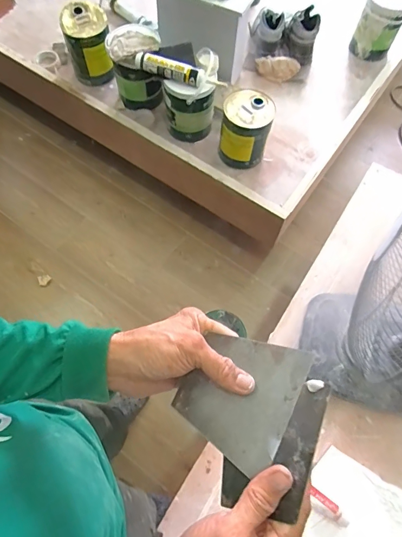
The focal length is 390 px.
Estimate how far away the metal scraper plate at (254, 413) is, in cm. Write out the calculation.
Edges: (299, 349), (247, 477)
True span ≈ 11.9 cm
Span in pixels = √((299 − 247)² + (477 − 349)²) = 138 px
Distance from the camera = focal length × true span ÷ span in pixels = 390 × 11.9 ÷ 138 = 33.6 cm
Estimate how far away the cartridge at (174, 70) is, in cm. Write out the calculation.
Edges: (134, 58), (205, 80)
True span ≈ 22.5 cm
Span in pixels = √((205 − 134)² + (80 − 58)²) = 74 px
Distance from the camera = focal length × true span ÷ span in pixels = 390 × 22.5 ÷ 74 = 118.6 cm
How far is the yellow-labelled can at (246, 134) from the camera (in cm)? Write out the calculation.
Edges: (251, 89), (242, 169)
True span ≈ 26.6 cm
Span in pixels = √((251 − 242)² + (169 − 89)²) = 81 px
Distance from the camera = focal length × true span ÷ span in pixels = 390 × 26.6 ÷ 81 = 128.1 cm
